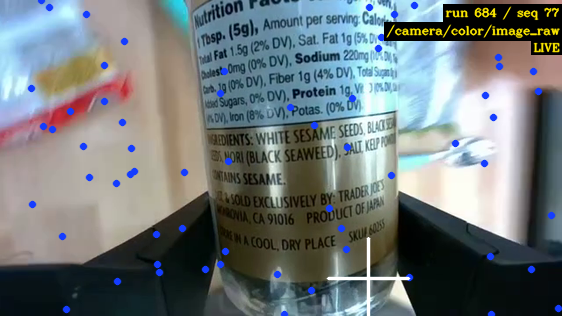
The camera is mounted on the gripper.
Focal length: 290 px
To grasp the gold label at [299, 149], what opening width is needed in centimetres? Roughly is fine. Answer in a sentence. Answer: It's about 5 centimetres across.
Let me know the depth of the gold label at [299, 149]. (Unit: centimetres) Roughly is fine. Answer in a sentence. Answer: It's about 7 centimetres away.
